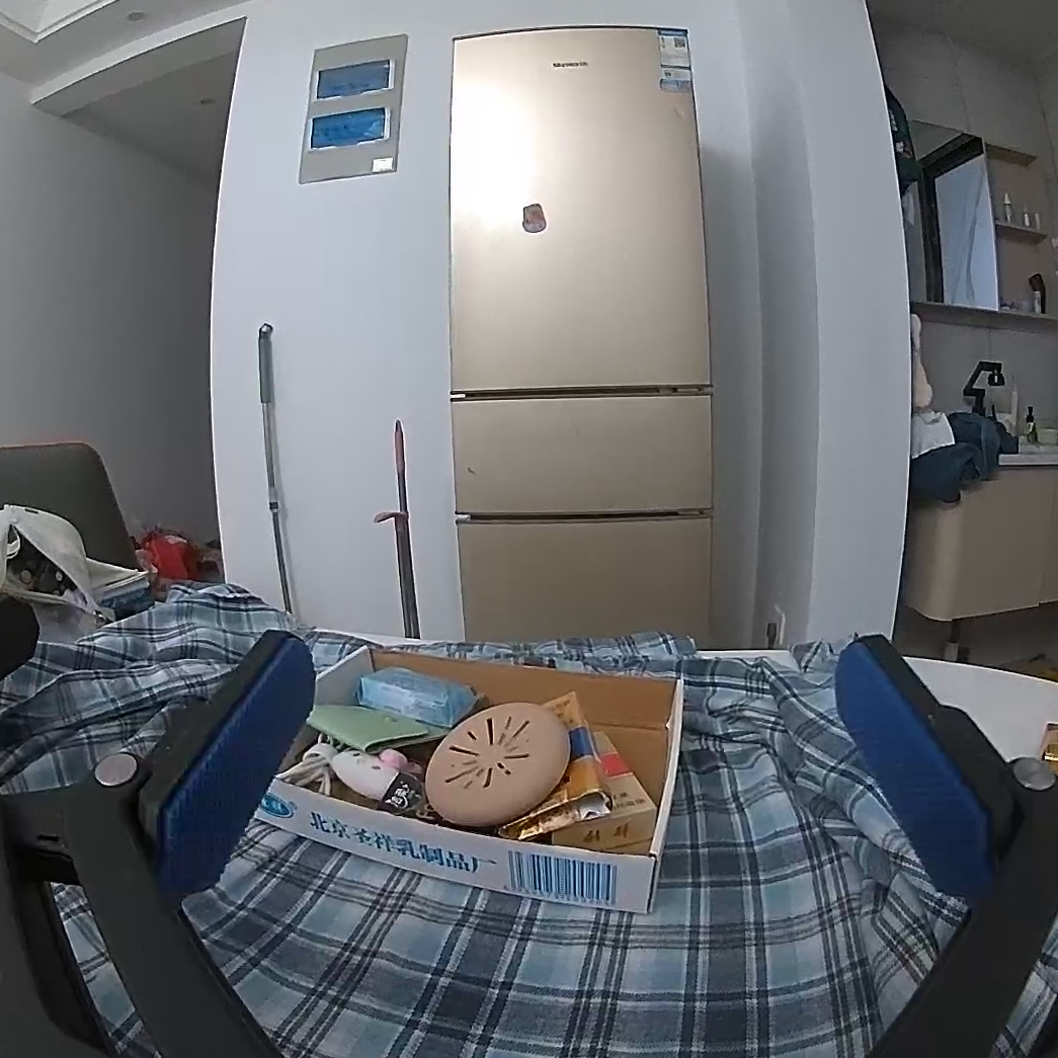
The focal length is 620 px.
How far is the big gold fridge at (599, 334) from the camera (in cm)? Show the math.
Real size ≈ 51.3 cm
Opposite edges: (451, 337), (708, 333)
Apparent size = √((708 − 451)² + (337 − 333)²) = 257 px
Distance = focal length × real size ÷ apparent size = 620 × 51.3 ÷ 257 = 123.8 cm
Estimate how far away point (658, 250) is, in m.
1.189
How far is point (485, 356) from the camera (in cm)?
122.4
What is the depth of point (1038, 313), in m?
1.606
